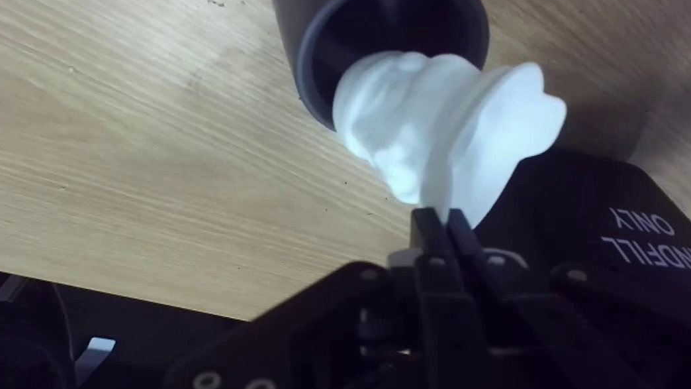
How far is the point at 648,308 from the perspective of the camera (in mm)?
106

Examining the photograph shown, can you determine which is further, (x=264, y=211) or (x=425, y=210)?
(x=264, y=211)

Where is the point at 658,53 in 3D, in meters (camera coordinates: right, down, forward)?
(0.217, -0.098, 0.332)

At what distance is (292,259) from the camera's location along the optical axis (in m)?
0.44

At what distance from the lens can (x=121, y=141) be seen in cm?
31.3

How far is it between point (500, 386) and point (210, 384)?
4.9 cm

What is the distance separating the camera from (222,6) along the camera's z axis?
10.11 inches

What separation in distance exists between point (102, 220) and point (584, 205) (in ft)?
1.12

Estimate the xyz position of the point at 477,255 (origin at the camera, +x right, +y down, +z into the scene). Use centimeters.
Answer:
(3.6, 1.7, 13.3)

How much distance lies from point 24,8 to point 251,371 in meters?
0.24

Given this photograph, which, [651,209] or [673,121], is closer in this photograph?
[651,209]

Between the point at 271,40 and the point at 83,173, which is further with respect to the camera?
the point at 83,173

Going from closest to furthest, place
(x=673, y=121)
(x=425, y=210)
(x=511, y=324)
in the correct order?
(x=511, y=324)
(x=425, y=210)
(x=673, y=121)

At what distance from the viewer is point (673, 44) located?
1.078 ft

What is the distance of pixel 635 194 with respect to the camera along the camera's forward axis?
1.162ft

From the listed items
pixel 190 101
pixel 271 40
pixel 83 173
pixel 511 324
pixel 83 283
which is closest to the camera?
pixel 511 324

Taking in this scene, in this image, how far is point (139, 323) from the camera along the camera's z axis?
161.1 cm

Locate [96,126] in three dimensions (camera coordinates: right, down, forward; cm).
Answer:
(-15.4, -4.2, 30.1)

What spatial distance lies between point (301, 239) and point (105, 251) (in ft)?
0.51

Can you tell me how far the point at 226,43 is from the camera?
10.75 inches

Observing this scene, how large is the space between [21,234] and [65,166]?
3.31 inches

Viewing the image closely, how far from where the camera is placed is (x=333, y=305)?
0.11 m

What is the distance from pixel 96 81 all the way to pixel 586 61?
1.023 feet
